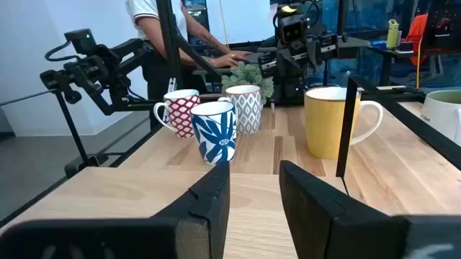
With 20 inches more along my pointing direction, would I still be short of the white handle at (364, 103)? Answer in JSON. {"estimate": false}
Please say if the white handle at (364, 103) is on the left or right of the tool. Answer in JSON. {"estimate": "right"}
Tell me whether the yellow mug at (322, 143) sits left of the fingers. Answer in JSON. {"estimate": false}
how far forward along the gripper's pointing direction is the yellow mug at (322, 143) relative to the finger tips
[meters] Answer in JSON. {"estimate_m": 0.293}
